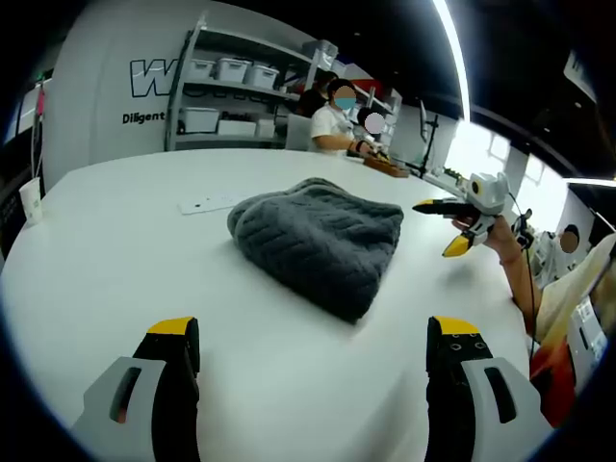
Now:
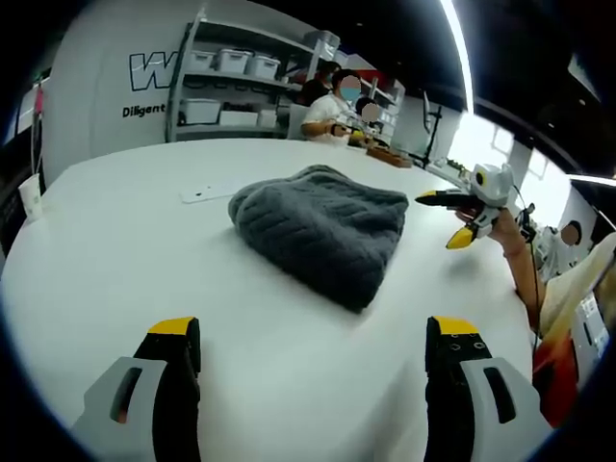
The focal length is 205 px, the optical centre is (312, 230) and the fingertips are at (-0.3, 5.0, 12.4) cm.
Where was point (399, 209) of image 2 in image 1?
[394, 221]
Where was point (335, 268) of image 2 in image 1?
[331, 281]
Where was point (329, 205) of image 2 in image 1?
[326, 219]
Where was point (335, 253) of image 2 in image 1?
[331, 267]
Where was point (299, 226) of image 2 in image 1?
[296, 241]
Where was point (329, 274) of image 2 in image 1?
[325, 287]
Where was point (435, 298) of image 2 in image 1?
[431, 307]
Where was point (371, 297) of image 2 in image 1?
[365, 309]
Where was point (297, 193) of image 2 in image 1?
[295, 207]
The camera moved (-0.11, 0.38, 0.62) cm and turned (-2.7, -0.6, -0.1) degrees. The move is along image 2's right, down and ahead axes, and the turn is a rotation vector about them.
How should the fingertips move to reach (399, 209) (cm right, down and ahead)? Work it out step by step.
Match in image 1: (394, 221)
Lens distortion: small
Without the rotation = (394, 221) rotated by (2.7, 0.6, 0.1) degrees = (397, 211)
Disparity in x = 397 − 399 = -2 px, too small to triangulate
Depth ≈ 24.8 cm
Right of the camera ≈ 11.4 cm
Down from the camera ≈ -2.8 cm
From the fingertips = (right, down, depth) − fingertips = (11.4, -2.8, 24.8) − (-0.3, 5.0, 12.4) = (11.7, -7.8, 12.4) cm
If I closed now, would that point be between the fingertips? no
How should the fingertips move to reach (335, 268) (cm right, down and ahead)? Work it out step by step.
Match in image 1: (331, 281)
Lens distortion: small
Without the rotation = (331, 281) rotated by (2.7, 0.6, 0.1) degrees = (333, 271)
Disparity in y = 271 − 268 = 3 px, too small to triangulate
Depth ≈ 17.8 cm
Right of the camera = (x − centre x) × depth / focal length = (335 − 312) × 17.8 / 205 = 2.0 cm
Down from the camera = (y − centre y) × depth / focal length = (268 − 230) × 17.8 / 205 = 3.3 cm
From the fingertips = (right, down, depth) − fingertips = (2.0, 3.3, 17.8) − (-0.3, 5.0, 12.4) = (2.3, -1.7, 5.4) cm
If I closed now, would that point be between the fingertips? no
